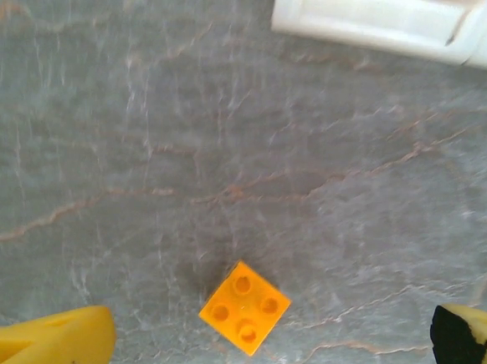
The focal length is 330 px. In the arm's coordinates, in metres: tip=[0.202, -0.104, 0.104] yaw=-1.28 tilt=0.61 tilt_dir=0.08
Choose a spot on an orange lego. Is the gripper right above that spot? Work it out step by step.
Orange lego: at (244, 309)
Where the gripper would land: (250, 294)
Gap right in the picture ≈ -0.002 m
Gap up in the picture ≈ -0.008 m
Picture right, in the arm's axes = (cos(yaw), sin(yaw)) = (cos(-1.28), sin(-1.28)) = (0.287, -0.958)
Picture up, in the arm's axes = (-sin(yaw), cos(yaw)) = (0.958, 0.287)
Move = gap right * picture right + gap up * picture up = -0.002 * (0.287, -0.958) + (-0.008) * (0.958, 0.287) = (-0.008, 0.000) m
Target = tip + move = (0.202, -0.104) + (-0.008, 0.000) = (0.194, -0.104) m
Length of the move = sqrt((-0.008)^2 + 0.000^2) = 0.008 m
Lined up (within 0.02 m)? 0.008 < 0.02, so yes
